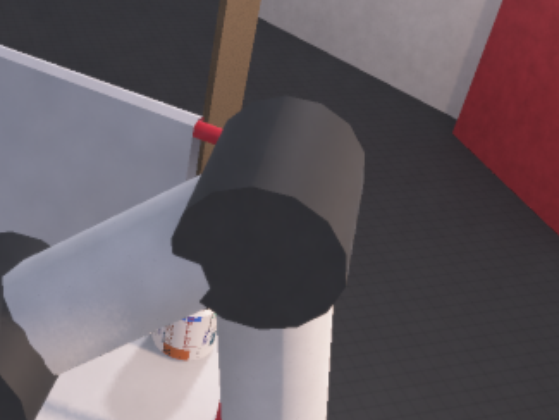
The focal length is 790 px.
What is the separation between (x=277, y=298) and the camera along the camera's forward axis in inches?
19.06

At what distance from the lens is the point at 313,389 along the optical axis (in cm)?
57.1

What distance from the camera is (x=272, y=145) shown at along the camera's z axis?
48.1 cm

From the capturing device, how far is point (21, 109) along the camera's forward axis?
733 mm

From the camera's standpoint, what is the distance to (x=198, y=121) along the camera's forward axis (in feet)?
2.23

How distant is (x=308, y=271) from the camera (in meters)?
0.47

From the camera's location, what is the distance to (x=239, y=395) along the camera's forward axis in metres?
0.57

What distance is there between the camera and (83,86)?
2.274ft
